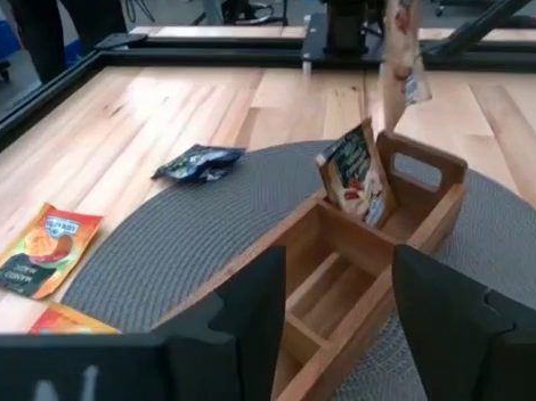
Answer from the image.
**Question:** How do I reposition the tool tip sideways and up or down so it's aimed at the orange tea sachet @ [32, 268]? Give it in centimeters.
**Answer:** 21.4 to the left and 8.5 down

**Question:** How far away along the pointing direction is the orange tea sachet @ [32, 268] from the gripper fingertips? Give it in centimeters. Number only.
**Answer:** 13.9

